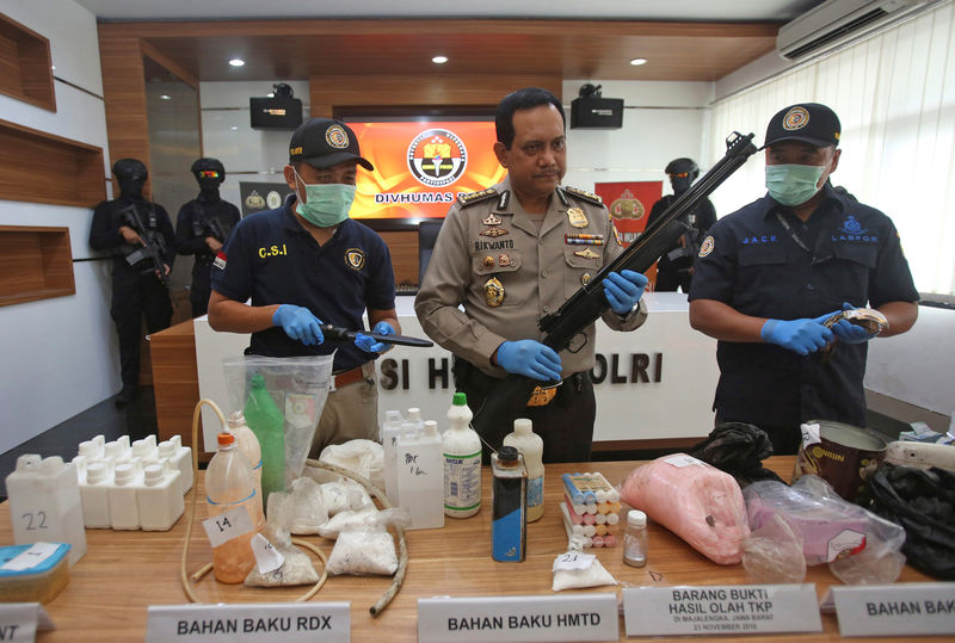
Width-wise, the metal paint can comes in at 17.2 cm.
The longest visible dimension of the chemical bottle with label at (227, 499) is 26.1 cm.
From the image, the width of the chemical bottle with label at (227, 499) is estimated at 8.7 cm.
